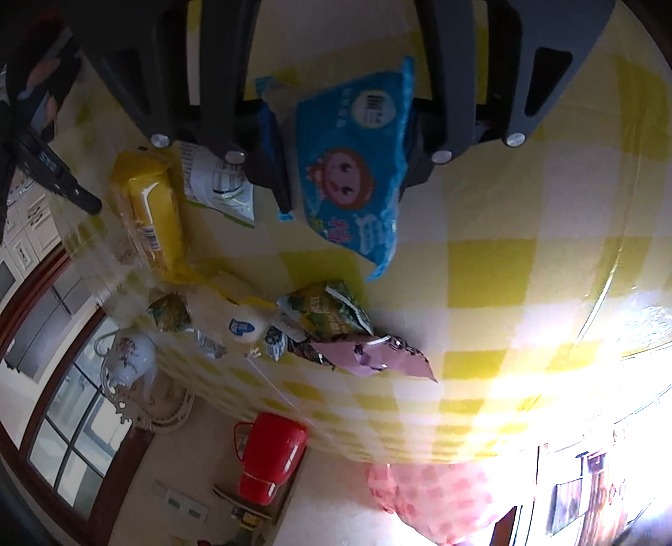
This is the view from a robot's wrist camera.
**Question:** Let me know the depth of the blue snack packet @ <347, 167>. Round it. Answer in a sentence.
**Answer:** It's about 8 centimetres away.

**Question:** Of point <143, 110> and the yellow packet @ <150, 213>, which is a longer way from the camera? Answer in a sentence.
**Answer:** The yellow packet @ <150, 213> is farther.

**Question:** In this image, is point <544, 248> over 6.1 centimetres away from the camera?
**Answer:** Yes

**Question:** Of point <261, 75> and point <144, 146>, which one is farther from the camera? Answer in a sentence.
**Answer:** I'd go with point <144, 146>.

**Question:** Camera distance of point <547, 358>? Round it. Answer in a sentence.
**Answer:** That's 17 centimetres.

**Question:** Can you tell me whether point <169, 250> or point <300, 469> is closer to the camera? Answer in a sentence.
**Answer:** Point <169, 250> sits closer.

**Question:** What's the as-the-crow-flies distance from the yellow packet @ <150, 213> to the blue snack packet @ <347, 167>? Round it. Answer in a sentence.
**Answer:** They're about 15 centimetres apart.

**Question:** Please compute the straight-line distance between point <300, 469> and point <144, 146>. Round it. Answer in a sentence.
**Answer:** I'd say 127 centimetres.

